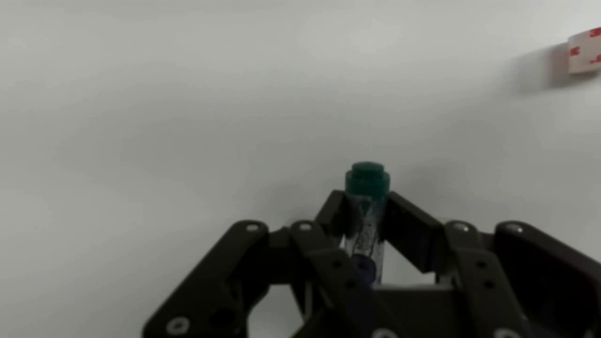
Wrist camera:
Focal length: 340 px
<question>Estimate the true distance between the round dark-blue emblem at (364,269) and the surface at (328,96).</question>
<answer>129 mm</answer>
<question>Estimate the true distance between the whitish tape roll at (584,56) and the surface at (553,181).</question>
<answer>73 mm</answer>
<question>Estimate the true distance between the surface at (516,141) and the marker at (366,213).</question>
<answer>118 mm</answer>
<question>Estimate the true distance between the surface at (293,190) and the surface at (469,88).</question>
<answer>120 mm</answer>
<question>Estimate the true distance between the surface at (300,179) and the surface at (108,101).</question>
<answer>124 mm</answer>
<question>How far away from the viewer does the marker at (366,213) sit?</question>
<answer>151 mm</answer>
